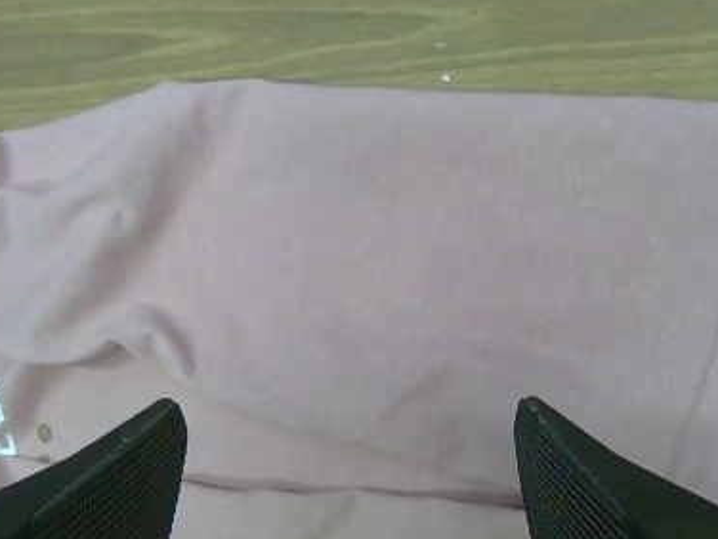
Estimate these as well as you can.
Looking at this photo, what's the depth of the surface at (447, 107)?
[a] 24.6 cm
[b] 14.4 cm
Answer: [a]
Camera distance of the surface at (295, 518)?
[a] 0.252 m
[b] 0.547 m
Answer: [a]
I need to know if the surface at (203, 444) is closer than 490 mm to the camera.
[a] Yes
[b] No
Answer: [a]
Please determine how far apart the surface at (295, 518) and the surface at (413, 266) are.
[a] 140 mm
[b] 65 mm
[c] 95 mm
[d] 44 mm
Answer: [c]
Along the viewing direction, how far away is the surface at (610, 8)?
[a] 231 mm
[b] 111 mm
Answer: [a]
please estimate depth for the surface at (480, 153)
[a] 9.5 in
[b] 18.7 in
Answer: [a]
